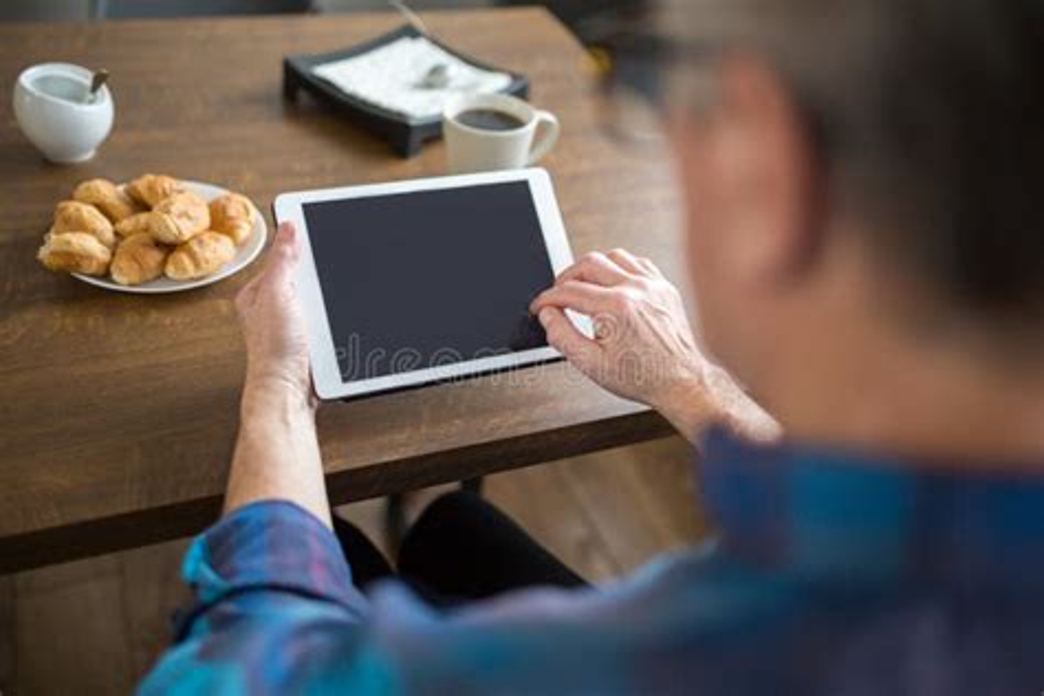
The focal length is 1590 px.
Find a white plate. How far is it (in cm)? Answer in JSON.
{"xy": [197, 283], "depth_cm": 141.7}
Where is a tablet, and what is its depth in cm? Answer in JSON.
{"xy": [426, 278], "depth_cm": 138.0}
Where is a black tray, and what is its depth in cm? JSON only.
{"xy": [375, 113], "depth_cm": 166.5}
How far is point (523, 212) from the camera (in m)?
1.430
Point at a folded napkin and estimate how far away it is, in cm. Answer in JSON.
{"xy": [408, 78], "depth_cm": 176.7}
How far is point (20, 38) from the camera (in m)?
1.757
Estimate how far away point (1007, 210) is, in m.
0.871
